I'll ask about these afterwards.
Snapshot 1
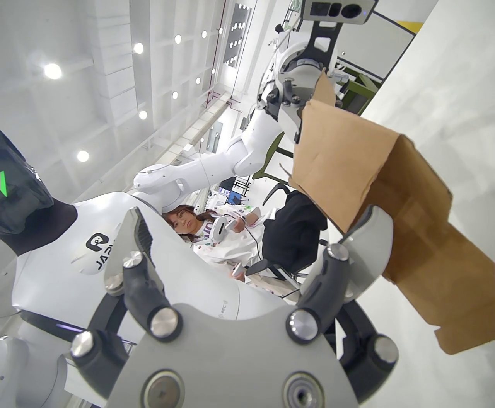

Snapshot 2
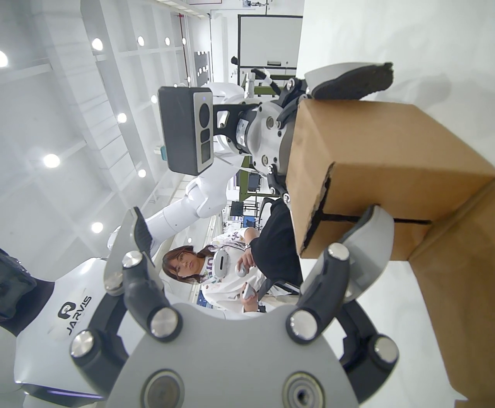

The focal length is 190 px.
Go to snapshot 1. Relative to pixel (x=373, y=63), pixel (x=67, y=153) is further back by 241.0 cm.
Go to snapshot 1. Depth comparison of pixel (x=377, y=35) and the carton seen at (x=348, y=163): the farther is pixel (x=377, y=35).
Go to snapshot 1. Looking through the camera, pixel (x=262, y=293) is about 51.3 cm away.
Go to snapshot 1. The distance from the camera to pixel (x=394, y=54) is 101.6 cm.
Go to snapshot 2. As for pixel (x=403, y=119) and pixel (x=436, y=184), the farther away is pixel (x=403, y=119).
